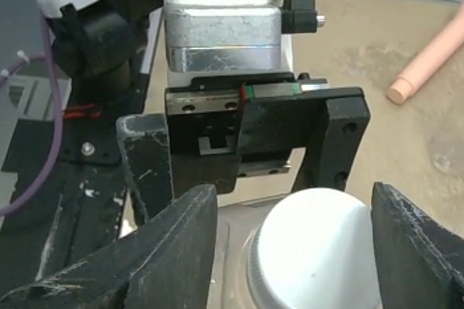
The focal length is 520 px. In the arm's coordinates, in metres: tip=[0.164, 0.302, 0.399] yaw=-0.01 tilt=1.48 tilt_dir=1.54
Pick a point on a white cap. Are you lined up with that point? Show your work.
White cap: at (312, 263)
Where the gripper would land if lowered straight down: (293, 195)
Offset right in the picture ≈ 0.005 m
Offset up in the picture ≈ -0.020 m
Picture right, in the arm's axes = (cos(yaw), sin(yaw)) = (cos(-0.01), sin(-0.01)) = (1.000, -0.010)
Picture up, in the arm's axes = (-sin(yaw), cos(yaw)) = (0.010, 1.000)
Move = offset right · picture right + offset up · picture up = 0.005 · (1.000, -0.010) + (-0.020) · (0.010, 1.000) = (0.005, -0.020) m
Goal = tip + move = (0.164, 0.302) + (0.005, -0.020) = (0.169, 0.282) m
Distance to move = √(0.005² + (-0.020)²) = 0.021 m
Lined up (within 0.02 m)? 0.021 ≥ 0.02, so no
